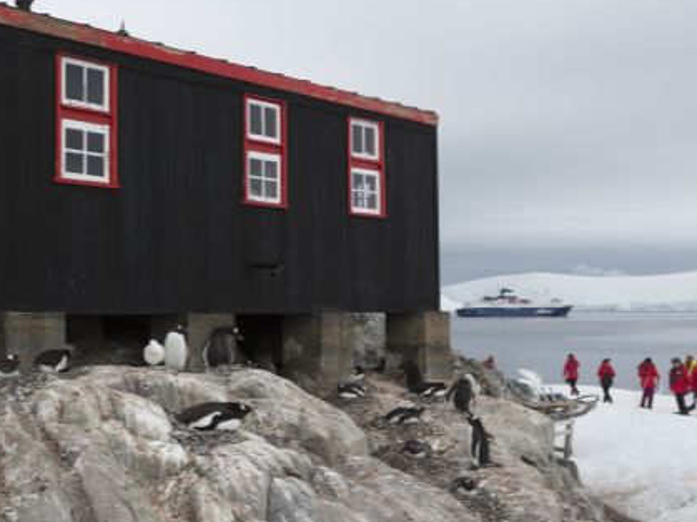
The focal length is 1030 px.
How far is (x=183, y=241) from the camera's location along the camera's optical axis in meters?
15.3

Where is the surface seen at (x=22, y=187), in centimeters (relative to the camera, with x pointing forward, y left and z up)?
(1300, 426, 97)

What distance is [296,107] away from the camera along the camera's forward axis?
1760 cm

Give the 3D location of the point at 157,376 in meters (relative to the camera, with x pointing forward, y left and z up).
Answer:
(11.98, 2.25, -1.37)

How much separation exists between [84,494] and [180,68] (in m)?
8.52

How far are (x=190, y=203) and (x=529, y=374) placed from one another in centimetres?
2280

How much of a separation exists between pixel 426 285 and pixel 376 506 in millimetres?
9578

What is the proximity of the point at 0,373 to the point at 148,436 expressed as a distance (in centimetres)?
202

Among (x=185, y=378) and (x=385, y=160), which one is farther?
(x=385, y=160)

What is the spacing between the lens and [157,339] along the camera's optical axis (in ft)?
50.6

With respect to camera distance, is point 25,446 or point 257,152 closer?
point 25,446

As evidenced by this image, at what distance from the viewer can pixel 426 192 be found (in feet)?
67.2

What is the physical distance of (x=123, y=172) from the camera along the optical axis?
14420mm

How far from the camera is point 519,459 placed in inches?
617

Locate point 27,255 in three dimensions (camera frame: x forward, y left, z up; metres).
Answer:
(13.01, 4.19, 0.07)

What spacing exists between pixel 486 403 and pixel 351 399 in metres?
3.24

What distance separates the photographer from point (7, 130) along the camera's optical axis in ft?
42.1

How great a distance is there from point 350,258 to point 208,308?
3.48m

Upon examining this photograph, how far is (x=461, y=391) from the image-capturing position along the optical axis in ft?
56.3

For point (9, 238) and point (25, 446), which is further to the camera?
point (9, 238)

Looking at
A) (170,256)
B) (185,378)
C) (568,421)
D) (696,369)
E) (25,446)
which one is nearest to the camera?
(25,446)

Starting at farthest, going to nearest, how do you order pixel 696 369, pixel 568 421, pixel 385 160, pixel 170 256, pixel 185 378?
pixel 696 369 > pixel 568 421 > pixel 385 160 > pixel 170 256 > pixel 185 378

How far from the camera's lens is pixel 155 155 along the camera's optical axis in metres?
14.8
